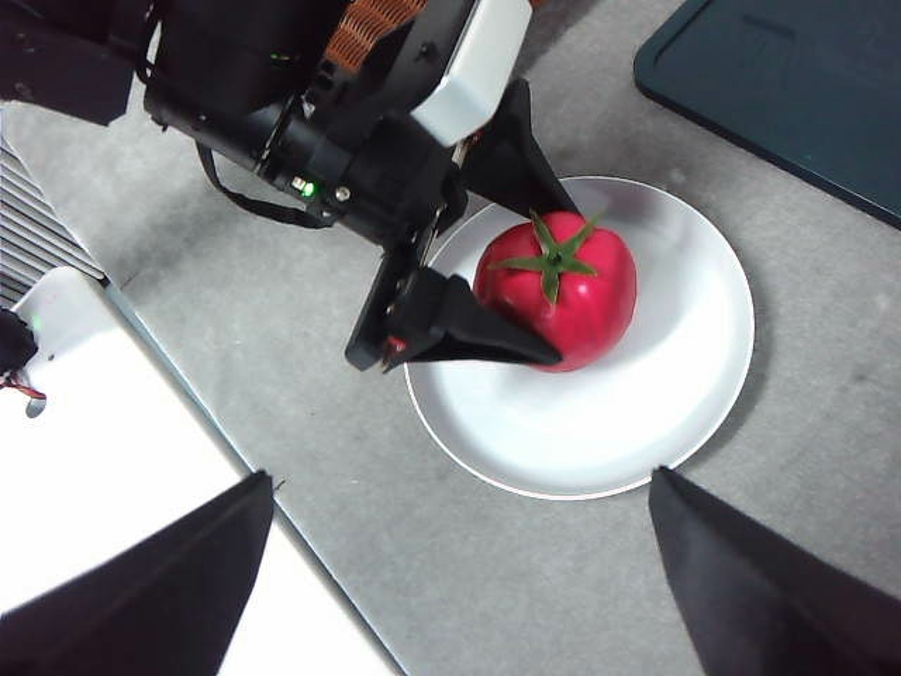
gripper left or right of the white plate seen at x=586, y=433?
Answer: Left
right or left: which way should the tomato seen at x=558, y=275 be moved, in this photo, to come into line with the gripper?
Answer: Left
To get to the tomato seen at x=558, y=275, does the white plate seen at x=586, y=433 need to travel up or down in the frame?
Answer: Up
